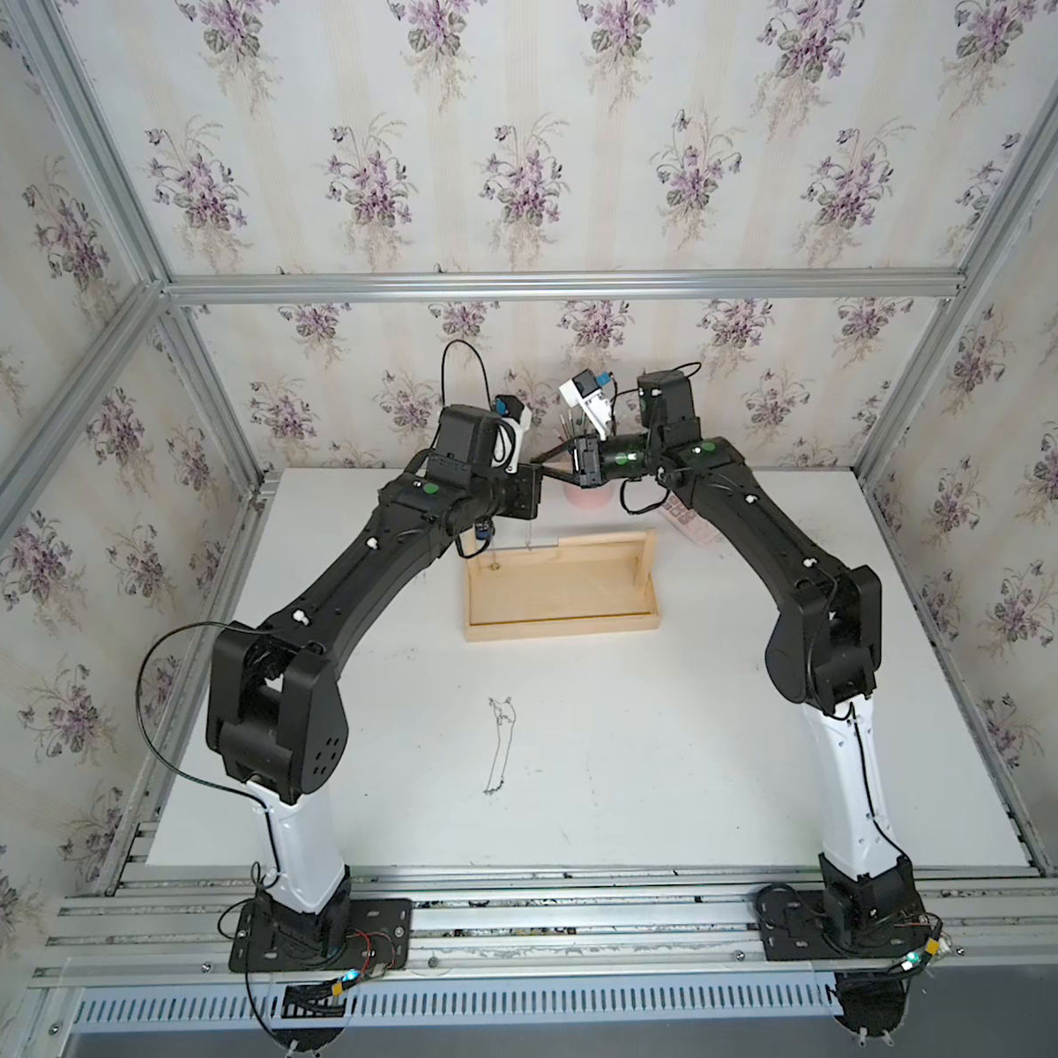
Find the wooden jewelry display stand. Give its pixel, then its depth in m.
(606, 586), 1.063 m
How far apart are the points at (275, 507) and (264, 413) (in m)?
0.170
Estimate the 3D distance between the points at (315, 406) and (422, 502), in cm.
62.2
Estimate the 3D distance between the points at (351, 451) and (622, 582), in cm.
57.3
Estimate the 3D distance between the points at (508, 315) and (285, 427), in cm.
46.8
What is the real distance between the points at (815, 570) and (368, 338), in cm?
78.5
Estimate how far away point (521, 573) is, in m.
1.073
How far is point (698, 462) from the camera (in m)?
0.727
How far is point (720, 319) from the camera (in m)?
1.054
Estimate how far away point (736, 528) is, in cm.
66.7
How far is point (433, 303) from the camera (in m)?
1.017
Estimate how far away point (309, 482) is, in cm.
122.2
